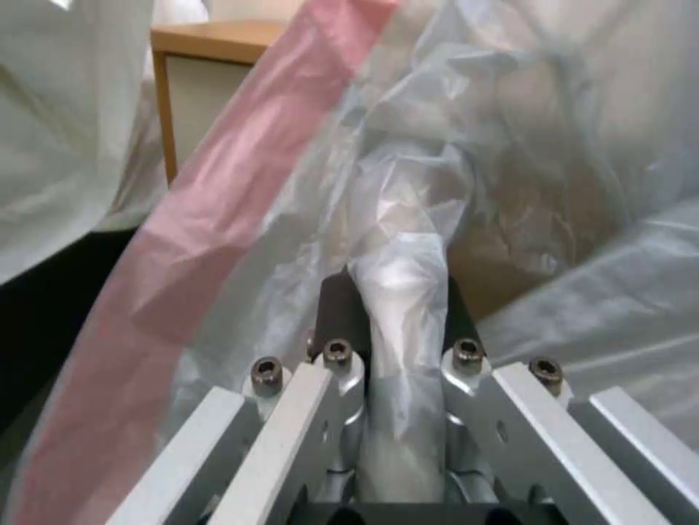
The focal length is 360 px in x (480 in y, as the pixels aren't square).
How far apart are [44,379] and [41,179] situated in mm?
211

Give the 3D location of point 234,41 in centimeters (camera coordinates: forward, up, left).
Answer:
(32.0, 15.0, 10.4)

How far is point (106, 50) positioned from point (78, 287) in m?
0.226

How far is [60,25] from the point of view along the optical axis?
209mm

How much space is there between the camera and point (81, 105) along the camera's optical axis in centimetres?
23.5

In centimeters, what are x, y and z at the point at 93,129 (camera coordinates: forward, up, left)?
(24.6, 7.0, 17.8)

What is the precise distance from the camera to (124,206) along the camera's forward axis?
39.6cm

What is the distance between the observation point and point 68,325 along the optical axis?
1.231ft

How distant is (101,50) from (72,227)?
10.0 cm

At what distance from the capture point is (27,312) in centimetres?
32.6

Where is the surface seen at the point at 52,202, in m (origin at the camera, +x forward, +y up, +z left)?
(0.248, 0.032, 0.209)

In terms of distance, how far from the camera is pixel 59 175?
0.807 feet

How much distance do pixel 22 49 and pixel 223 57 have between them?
0.152 m

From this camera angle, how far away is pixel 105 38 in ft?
0.755

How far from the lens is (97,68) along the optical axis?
9.11 inches

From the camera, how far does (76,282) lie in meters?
0.371

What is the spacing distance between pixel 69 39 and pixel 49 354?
263mm
